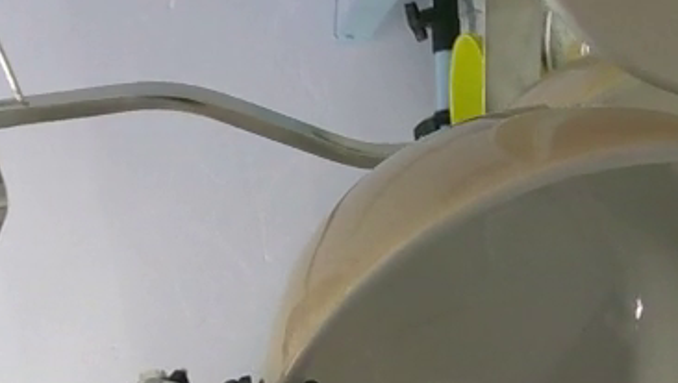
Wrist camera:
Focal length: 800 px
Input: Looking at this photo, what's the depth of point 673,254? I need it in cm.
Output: Maybe 16.7 cm.
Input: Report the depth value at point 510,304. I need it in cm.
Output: 17.0 cm or so.
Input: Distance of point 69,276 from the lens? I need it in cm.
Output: It's 91.7 cm away.
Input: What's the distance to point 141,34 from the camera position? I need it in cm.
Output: That's 90.7 cm.
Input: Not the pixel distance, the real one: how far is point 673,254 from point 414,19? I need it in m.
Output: I'd say 0.595 m.
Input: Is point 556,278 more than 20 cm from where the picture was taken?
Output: No.
